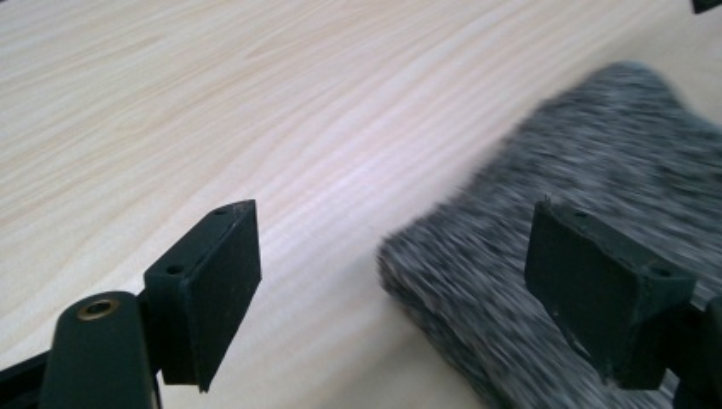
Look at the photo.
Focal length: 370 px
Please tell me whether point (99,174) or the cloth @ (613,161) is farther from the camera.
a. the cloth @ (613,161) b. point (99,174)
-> b.
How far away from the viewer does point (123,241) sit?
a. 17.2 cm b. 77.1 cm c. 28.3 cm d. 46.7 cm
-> a.
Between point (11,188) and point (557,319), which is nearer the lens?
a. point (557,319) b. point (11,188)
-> a.
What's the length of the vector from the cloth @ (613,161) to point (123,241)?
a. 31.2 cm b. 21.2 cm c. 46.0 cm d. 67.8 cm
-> b.
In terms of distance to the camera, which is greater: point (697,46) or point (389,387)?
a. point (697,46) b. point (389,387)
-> a.
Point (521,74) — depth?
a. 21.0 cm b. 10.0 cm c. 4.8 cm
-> a.
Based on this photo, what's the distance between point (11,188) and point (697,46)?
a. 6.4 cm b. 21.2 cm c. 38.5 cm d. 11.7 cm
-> c.
